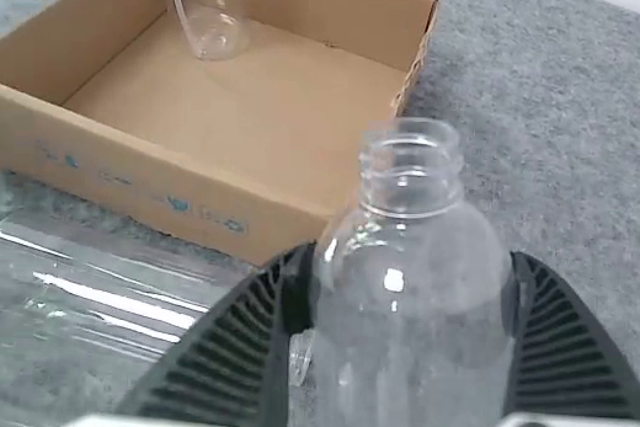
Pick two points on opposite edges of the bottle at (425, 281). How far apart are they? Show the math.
Real span ≈ 4.2 cm
Edge pixels: (313, 281), (515, 281)
Apparent span = 515 - 313 = 202 px
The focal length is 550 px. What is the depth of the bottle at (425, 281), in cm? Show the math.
Depth = focal length × real span / apparent span = 550 × 4.2 / 202 = 11.4 cm
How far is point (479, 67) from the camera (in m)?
0.315
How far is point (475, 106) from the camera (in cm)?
29.6
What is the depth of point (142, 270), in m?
0.214
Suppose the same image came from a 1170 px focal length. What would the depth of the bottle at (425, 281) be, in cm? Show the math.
Depth = focal length × real span / apparent span = 1170 × 4.2 / 202 = 24.3 cm
